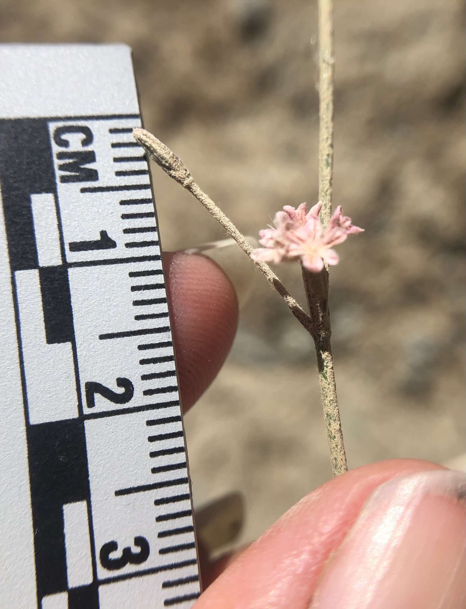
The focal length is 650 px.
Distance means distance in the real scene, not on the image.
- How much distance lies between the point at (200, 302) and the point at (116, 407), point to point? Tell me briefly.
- That's roughly 12 millimeters.
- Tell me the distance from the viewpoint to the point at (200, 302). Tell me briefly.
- I'd say 55 millimeters.
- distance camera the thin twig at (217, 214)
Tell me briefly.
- Approximately 44 millimeters.
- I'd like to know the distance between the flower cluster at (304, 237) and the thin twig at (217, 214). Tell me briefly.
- ~8 millimeters
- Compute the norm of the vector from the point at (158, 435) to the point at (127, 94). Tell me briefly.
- roughly 26 millimeters
